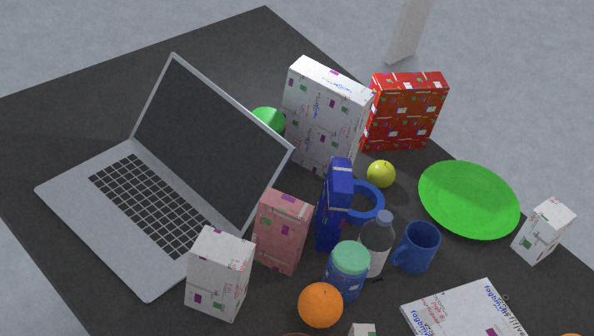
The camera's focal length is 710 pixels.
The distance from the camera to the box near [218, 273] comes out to 1.2 metres.
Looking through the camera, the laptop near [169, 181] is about 1.4 metres away.
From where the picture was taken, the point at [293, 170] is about 1.5 metres away.
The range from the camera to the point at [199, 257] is 1.2 metres.
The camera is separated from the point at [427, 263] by 1.4 metres.
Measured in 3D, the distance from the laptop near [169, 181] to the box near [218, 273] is 0.3 metres.
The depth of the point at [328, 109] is 1.4 metres.
